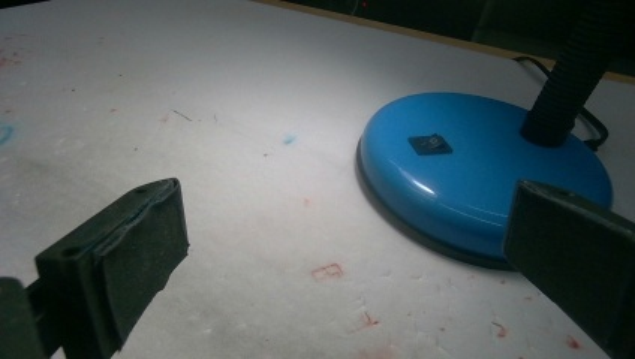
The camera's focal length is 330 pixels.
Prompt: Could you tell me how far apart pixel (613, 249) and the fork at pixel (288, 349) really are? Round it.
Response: The camera can't see the fork from here.

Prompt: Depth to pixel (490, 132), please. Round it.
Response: 0.20 m

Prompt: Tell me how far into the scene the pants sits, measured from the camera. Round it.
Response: I can't find the pants in this picture.

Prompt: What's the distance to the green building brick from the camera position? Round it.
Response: I can't spot any green building brick.

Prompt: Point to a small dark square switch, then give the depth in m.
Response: (430, 144), 0.18 m

